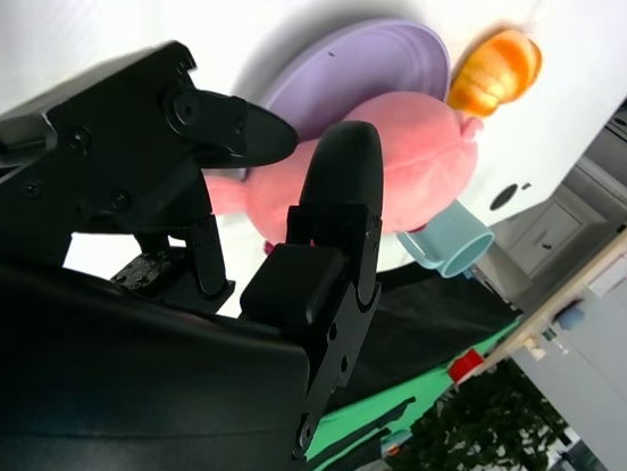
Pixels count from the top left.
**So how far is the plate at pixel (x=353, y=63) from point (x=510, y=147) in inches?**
about 14.4 inches

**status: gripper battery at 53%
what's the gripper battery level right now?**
the gripper battery is at 53%.

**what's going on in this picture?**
a black robot gripper is reaching over a white surface with a pink plush toy, a purple dish, a light blue cup and a bread-like item on it.

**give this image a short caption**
robot gripper over a pink plush toy

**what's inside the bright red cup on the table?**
the cup is light blue, not red

